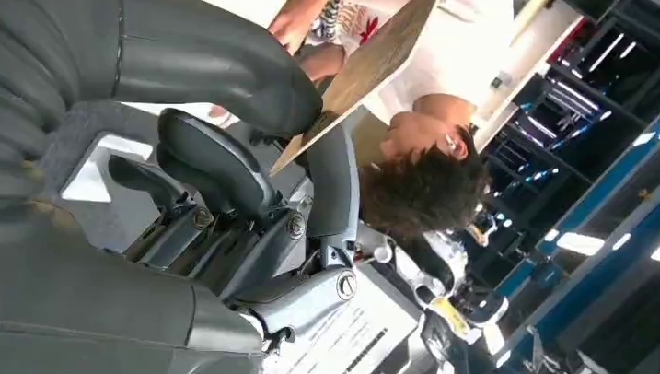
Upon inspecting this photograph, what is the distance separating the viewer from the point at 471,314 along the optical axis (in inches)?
77.29

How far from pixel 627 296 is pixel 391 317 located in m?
3.98

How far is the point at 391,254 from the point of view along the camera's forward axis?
6.177 feet

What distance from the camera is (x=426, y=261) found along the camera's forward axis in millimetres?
1927

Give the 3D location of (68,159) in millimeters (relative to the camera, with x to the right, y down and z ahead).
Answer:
(-1000, -103, 1492)

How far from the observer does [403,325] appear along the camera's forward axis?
673.0 cm

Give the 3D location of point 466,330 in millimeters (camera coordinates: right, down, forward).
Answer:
(680, 717, 1976)

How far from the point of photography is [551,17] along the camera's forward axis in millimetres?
2724

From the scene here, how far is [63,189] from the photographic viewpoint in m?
1.53

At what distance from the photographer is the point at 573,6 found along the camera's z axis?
2609 mm

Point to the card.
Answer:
[370, 64]

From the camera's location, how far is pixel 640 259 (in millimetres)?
3463
